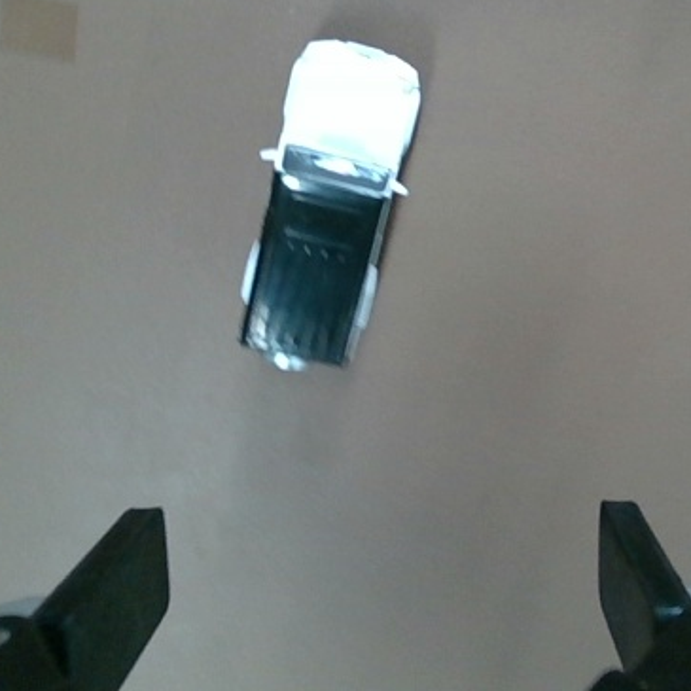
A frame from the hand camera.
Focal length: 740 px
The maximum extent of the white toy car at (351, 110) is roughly 13 cm.
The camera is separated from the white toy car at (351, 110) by 29 cm.
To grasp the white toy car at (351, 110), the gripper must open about 5 cm.
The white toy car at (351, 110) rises 4 cm from the table.
